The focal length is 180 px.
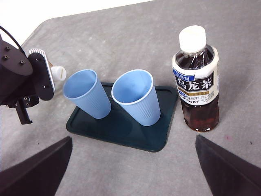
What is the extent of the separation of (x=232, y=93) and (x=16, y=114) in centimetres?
61.9

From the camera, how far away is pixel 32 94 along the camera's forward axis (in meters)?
0.307

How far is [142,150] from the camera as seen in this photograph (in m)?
0.381

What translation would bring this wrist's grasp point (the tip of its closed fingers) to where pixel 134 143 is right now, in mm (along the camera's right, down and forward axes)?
(0, 69, 265)

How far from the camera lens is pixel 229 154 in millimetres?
93

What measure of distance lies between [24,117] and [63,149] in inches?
10.18

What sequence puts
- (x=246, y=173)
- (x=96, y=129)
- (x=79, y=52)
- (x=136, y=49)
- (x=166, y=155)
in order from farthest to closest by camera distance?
(x=79, y=52), (x=136, y=49), (x=96, y=129), (x=166, y=155), (x=246, y=173)

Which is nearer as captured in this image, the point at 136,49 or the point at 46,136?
the point at 46,136

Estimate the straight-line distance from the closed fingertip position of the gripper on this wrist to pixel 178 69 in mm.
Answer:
154

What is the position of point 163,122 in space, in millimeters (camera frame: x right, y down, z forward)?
(65, 55, 397)

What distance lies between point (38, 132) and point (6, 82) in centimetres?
29.3

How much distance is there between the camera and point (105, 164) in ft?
1.282

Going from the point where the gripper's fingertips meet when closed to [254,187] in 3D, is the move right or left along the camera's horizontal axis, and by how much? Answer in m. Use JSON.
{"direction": "right", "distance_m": 0.045}

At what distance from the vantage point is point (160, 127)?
393 mm

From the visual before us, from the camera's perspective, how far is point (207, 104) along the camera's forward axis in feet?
0.948

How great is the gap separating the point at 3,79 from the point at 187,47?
9.79 inches

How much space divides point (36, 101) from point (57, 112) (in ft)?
0.681

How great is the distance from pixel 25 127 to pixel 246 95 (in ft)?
1.889

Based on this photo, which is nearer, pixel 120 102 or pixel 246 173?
pixel 246 173

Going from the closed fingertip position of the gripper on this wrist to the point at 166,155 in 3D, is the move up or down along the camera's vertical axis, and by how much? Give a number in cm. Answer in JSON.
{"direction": "down", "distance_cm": 8.5}

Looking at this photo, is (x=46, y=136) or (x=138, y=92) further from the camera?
(x=46, y=136)

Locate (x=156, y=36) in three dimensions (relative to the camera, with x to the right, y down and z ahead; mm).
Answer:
(73, -192, 583)

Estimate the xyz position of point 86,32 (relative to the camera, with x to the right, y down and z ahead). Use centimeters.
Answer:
(-18.9, -26.2, 74.5)

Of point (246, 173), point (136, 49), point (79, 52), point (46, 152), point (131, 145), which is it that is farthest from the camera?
point (79, 52)

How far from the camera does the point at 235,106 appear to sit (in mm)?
370

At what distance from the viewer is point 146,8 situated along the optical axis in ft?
2.300

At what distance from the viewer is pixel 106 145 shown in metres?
0.416
